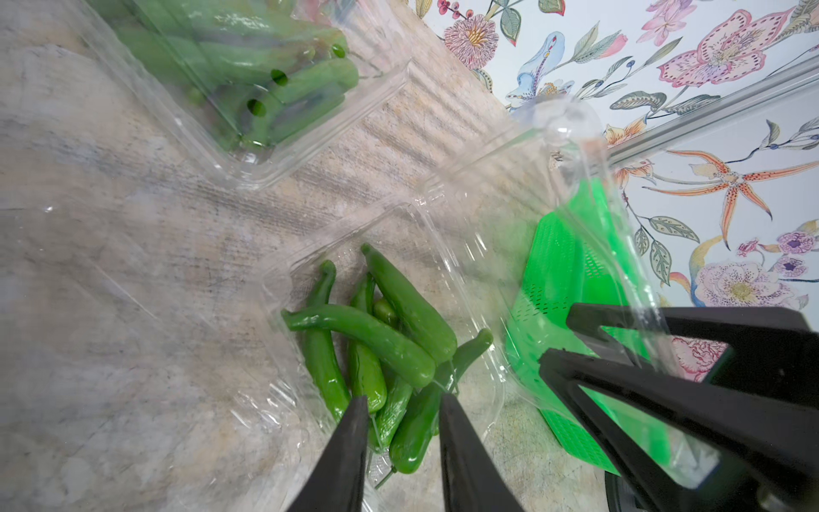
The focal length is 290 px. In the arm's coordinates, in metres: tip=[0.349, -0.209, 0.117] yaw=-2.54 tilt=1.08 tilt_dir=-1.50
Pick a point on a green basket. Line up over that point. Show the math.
Green basket: at (570, 274)
Going straight down, the gripper lands at: (279, 398)
Gap right in the image ≈ 0.258 m
Gap up in the image ≈ 0.108 m
Image right, in the arm's axes = (cos(yaw), sin(yaw)) = (cos(-2.54), sin(-2.54)) = (-0.824, -0.566)
Image up, in the arm's axes = (-sin(yaw), cos(yaw)) = (0.566, -0.824)
Move = gap right × image right + gap up × image up = 0.258 × (-0.824, -0.566) + 0.108 × (0.566, -0.824) = (-0.151, -0.235) m
Goal = tip + move = (0.349, -0.209) + (-0.151, -0.235) = (0.198, -0.444) m
Length of the move = √((-0.151)² + (-0.235)²) = 0.279 m
Already lined up (within 0.02 m)? 0.279 ≥ 0.02, so no
